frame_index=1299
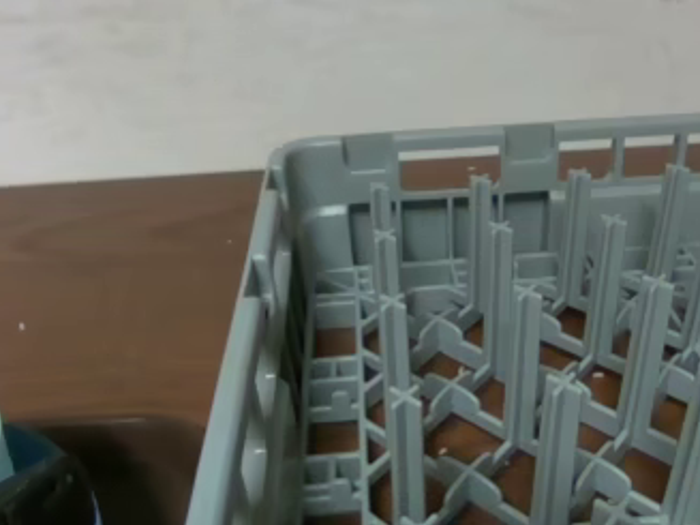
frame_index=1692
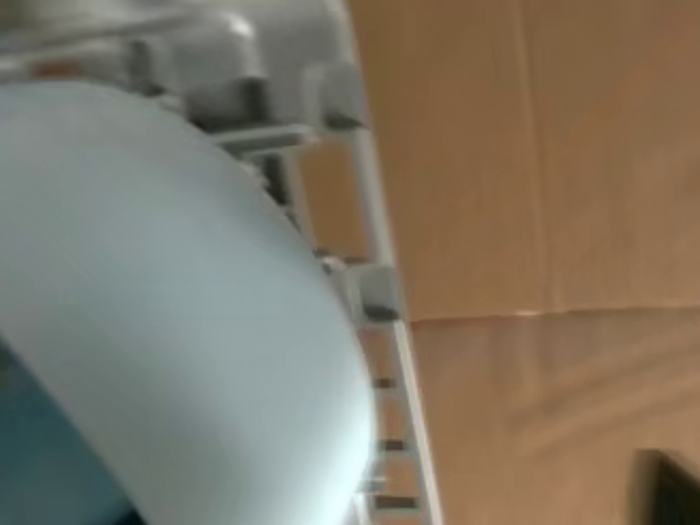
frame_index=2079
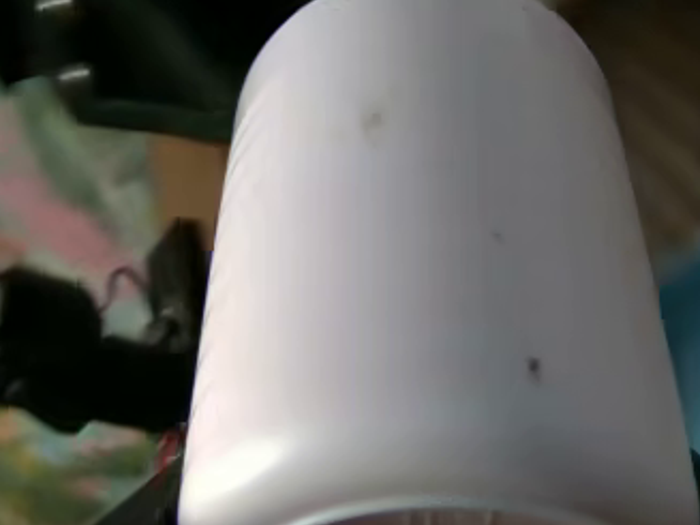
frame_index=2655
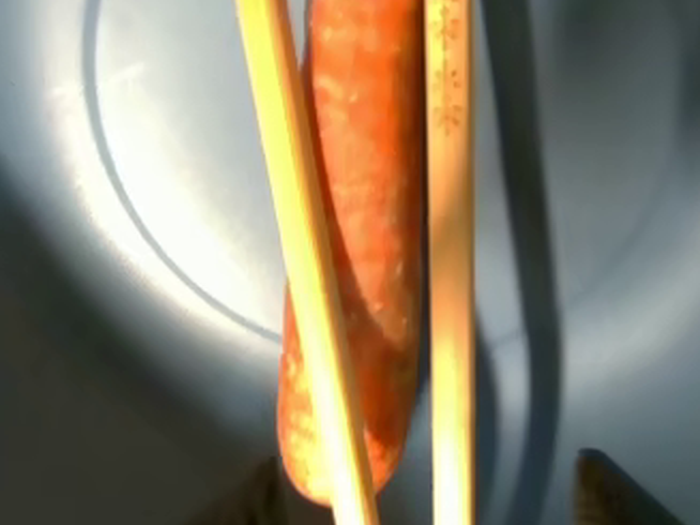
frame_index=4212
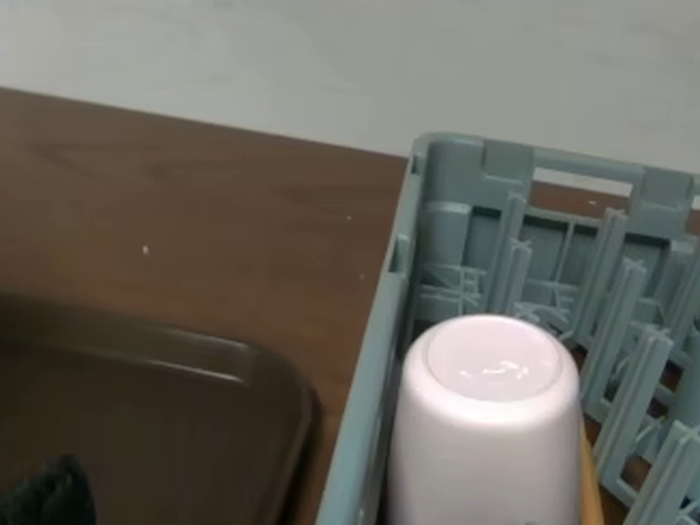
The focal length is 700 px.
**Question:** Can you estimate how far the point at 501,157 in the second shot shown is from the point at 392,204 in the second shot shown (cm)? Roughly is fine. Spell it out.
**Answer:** Seven centimetres

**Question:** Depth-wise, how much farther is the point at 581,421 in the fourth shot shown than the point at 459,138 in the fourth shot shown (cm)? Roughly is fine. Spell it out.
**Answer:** Four centimetres

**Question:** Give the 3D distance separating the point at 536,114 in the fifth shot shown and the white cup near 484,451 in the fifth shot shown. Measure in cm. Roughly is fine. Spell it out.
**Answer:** Forty-three centimetres

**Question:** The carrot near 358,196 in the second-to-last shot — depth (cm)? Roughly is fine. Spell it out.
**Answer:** Twelve centimetres

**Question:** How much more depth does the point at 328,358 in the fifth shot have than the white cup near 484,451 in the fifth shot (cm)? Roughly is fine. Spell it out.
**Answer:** Seventeen centimetres

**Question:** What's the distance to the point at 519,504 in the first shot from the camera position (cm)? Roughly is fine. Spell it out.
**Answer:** Twenty-eight centimetres

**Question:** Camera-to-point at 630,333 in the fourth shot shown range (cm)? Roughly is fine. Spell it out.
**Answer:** Fourteen centimetres

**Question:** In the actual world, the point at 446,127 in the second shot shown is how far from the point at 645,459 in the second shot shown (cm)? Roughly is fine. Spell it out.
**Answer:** Twenty-six centimetres

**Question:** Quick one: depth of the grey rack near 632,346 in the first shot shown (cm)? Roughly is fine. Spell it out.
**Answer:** Thirty centimetres

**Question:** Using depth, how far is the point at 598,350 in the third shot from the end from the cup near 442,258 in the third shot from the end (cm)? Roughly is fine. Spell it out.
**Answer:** Two centimetres

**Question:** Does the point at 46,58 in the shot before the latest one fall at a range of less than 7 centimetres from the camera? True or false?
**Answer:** False

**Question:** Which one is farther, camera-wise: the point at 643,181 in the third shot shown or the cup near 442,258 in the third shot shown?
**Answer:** The point at 643,181 in the third shot shown

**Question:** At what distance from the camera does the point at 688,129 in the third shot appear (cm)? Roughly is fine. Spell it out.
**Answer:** Thirty centimetres

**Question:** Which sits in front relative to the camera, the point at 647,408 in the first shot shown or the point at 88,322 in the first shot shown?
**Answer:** The point at 647,408 in the first shot shown

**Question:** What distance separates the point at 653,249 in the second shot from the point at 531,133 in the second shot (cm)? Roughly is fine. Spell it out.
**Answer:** Ten centimetres

